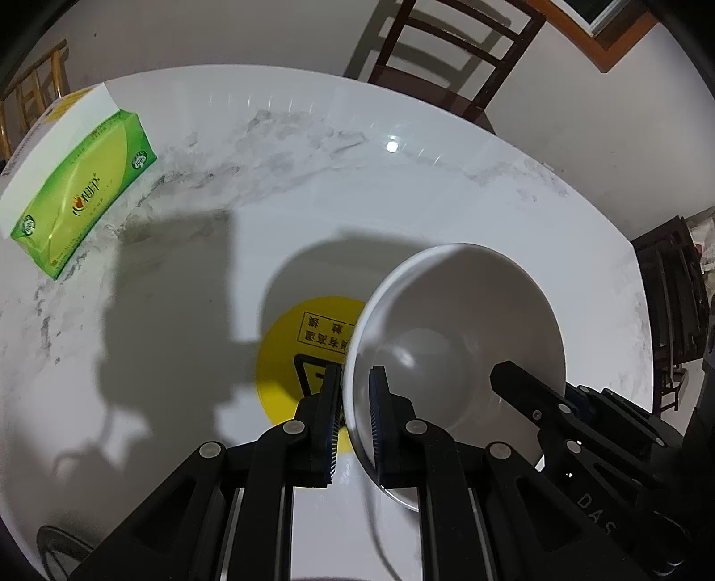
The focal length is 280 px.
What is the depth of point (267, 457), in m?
0.063
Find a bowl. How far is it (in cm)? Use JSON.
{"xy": [460, 330], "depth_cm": 14.9}
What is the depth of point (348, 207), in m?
0.197
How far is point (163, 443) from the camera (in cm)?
12.2
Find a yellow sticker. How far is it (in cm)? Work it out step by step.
Position in the image: (299, 352)
Edges: (259, 398), (348, 298)
Size in the image = sqrt((348 - 259)**2 + (398 - 298)**2) = 134 px
Actual size ~ 8.3 cm
Distance from the camera = focal length * actual size / size in the image = 280 * 8.3 / 134 = 17.3 cm
